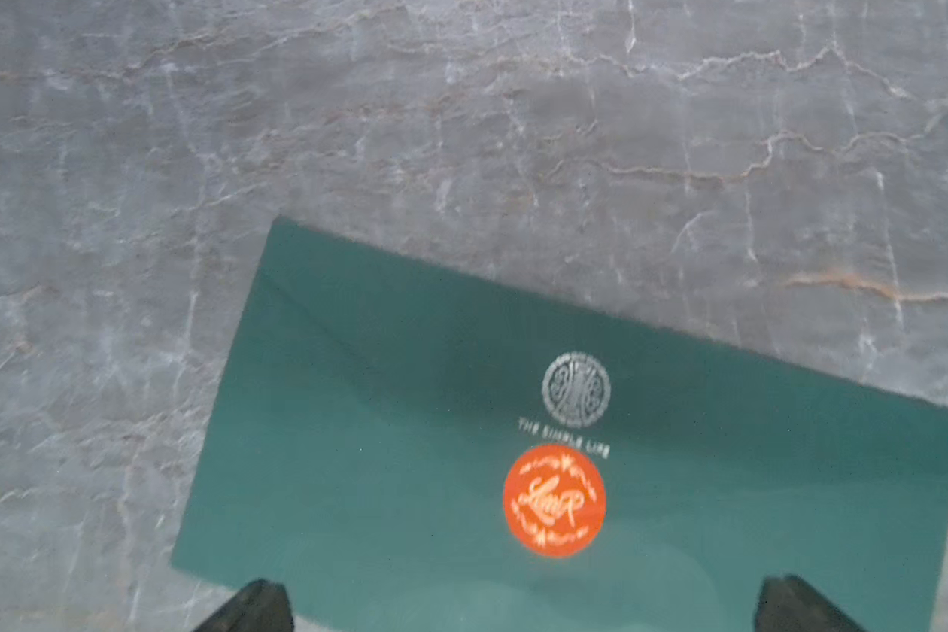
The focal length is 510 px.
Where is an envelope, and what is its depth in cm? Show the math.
Position in the image: (523, 483)
Edge pixels: (212, 414), (930, 617)
Apparent size = √((930 - 212)² + (617 - 414)²) = 746 px
Actual size ≈ 21.8 cm
Depth = focal length × actual size / apparent size = 510 × 21.8 / 746 = 14.9 cm
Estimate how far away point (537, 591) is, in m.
0.148
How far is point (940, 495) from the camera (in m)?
0.141
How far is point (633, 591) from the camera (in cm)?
14.5
